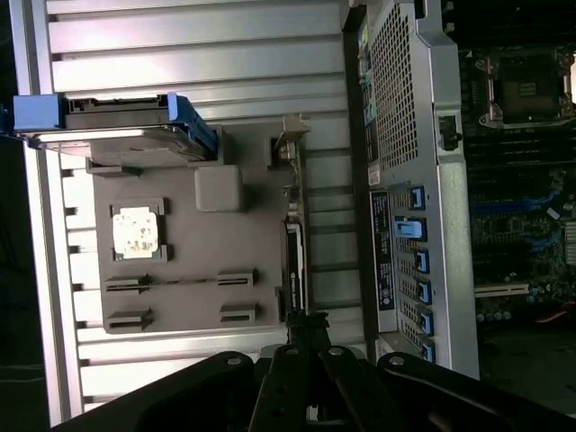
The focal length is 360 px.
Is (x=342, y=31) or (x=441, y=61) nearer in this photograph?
(x=441, y=61)

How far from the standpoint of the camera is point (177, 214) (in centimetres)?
36.0

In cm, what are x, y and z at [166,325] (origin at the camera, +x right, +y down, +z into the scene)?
(-12.4, 10.8, 36.2)

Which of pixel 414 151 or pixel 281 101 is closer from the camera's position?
pixel 414 151

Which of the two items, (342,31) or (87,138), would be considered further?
(342,31)

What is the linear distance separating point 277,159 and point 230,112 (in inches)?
3.04

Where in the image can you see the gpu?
(292, 256)

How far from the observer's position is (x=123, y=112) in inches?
8.30

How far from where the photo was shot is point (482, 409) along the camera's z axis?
80mm

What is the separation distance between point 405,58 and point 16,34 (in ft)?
1.276

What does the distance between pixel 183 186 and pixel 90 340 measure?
19.2cm

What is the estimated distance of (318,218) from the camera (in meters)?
0.370

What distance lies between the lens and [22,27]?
36.1cm

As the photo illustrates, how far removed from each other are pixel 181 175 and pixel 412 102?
0.759 ft

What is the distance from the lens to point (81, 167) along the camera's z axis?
36.4 cm

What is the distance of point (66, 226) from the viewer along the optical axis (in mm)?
368

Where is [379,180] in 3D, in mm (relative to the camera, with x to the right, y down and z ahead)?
(82, -36, 316)

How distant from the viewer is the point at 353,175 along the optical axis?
35.4cm
